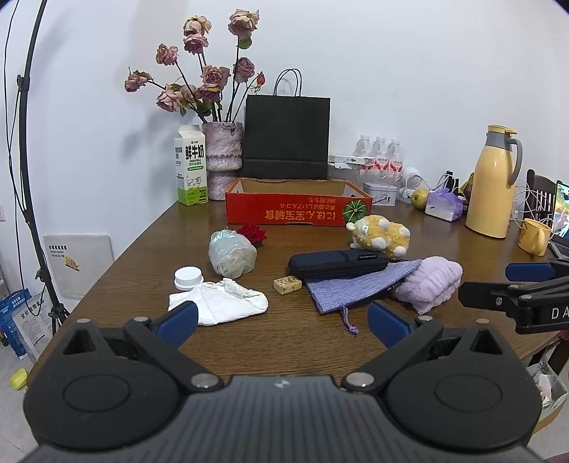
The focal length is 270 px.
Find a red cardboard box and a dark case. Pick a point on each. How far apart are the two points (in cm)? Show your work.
Red cardboard box: at (329, 203), depth ~ 57.6 cm
Dark case: at (350, 263), depth ~ 35.0 cm
Difference across the image ~ 10.9 cm
Depth difference = 57.6 - 35.0 = 22.6 cm
Straight-line distance = sqrt(difference across the image**2 + depth difference**2) = sqrt(10.9**2 + 22.6**2) = 25.1 cm
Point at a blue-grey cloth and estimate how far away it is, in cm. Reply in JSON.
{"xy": [336, 293], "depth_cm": 32.2}
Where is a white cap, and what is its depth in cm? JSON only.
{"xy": [186, 277], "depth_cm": 33.3}
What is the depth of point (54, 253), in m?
0.90
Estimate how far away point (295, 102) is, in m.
0.72
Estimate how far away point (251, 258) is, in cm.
36.7
